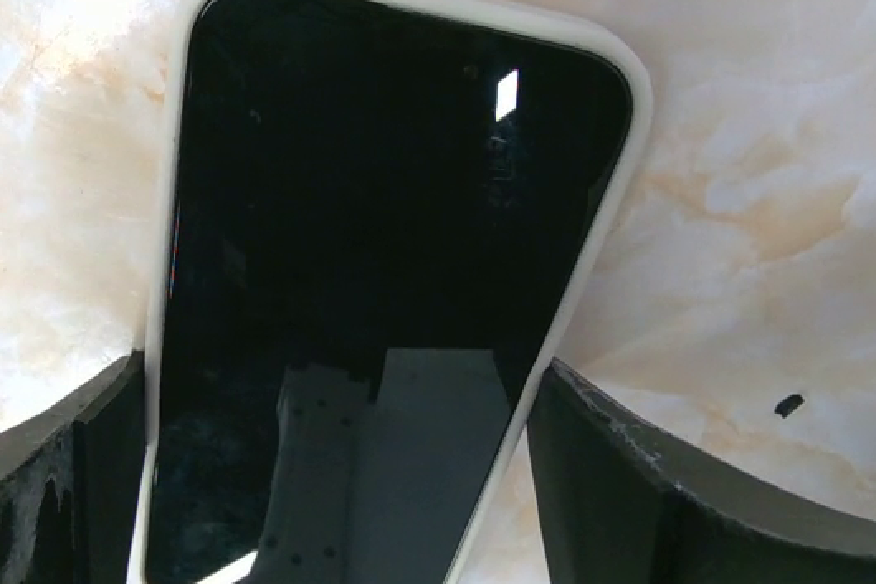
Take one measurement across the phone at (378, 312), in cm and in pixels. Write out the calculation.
True span ≈ 7.6 cm
Opposite edges: (161, 263), (553, 352)
Apparent span = √((553 − 161)² + (352 − 263)²) = 402 px
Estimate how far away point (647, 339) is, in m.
0.147
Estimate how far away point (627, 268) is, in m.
0.139
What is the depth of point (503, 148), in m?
0.119
